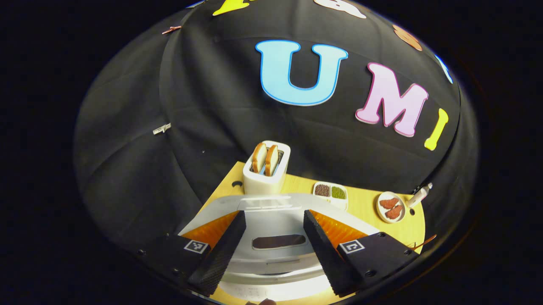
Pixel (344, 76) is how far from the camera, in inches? ~13.9 in
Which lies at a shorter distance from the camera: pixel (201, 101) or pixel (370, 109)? Pixel (370, 109)
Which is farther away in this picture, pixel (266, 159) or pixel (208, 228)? Pixel (266, 159)
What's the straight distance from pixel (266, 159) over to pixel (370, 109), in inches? ~17.8 in
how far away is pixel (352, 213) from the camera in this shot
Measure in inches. ~18.4 in
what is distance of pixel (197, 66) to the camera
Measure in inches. ~15.7 in
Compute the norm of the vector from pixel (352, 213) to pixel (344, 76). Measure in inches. ~24.7 in
